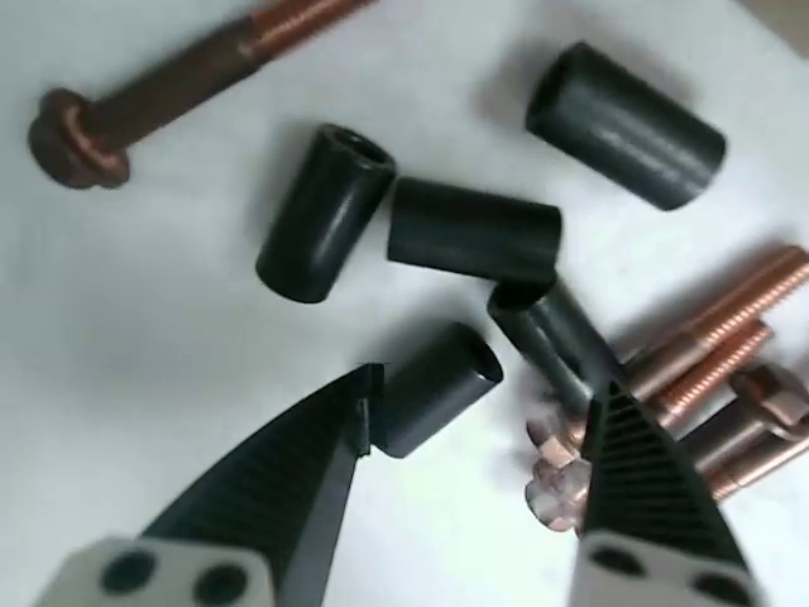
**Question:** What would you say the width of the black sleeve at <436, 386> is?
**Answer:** 0.7 inches

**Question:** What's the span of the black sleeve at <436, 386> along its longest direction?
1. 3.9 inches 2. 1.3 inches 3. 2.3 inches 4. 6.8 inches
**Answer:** 2.

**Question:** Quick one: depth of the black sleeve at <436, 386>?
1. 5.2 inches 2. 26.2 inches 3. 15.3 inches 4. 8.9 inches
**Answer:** 1.

